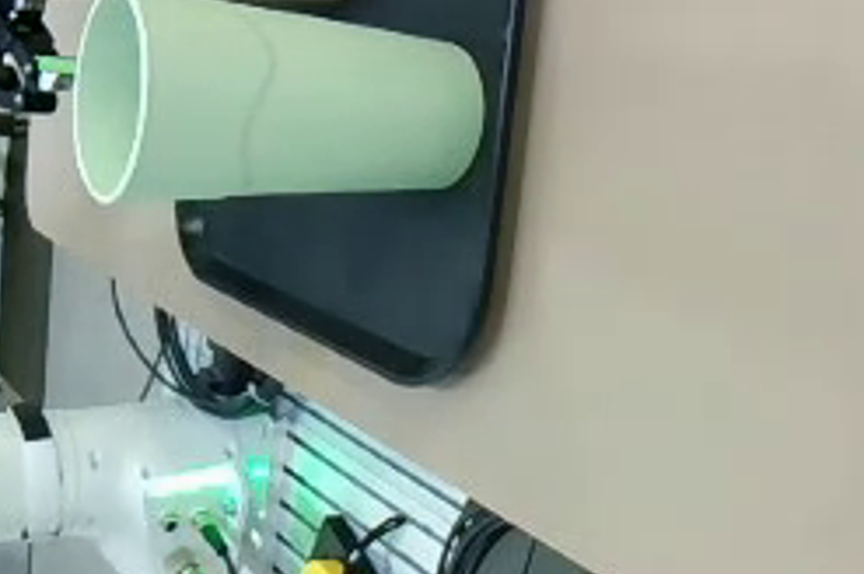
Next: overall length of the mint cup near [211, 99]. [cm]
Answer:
approximately 17.3 cm
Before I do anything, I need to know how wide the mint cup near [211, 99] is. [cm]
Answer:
approximately 7.2 cm
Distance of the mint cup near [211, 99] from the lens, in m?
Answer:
approximately 0.458 m
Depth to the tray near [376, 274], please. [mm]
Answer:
approximately 618 mm
